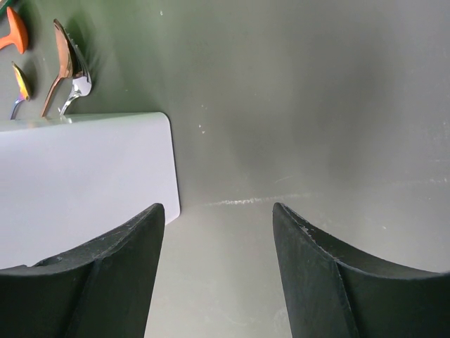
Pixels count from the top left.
### How far must the arm move sideways so the gripper is aligned with the orange spoon seen at (17, 36) in inches? Tell me briefly.
About 7.9 in to the left, I think.

### what's the forward distance to the rainbow spoon seen at (24, 95) from the fingertips along the tool axis
Give it in inches. Tell me briefly.
Approx. 7.1 in.

### For the rainbow spoon seen at (24, 95), what's the left/right correction for the gripper in inches? Tell me briefly.
Close to 8.6 in to the left.

### State whether the copper spoon seen at (66, 53) appears left or right of the gripper. Tell me briefly.
Left!

